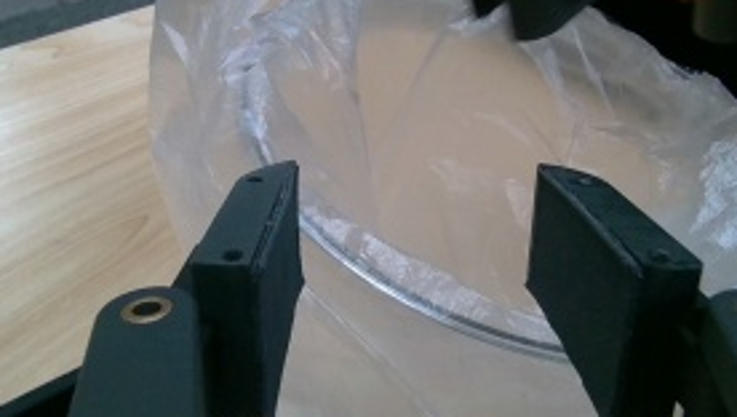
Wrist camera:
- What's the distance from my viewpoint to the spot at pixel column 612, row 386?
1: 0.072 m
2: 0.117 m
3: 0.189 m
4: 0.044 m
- 1
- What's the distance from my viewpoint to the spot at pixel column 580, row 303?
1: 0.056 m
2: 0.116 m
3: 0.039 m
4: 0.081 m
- 4
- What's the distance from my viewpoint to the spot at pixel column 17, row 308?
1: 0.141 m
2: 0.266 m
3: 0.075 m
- 2
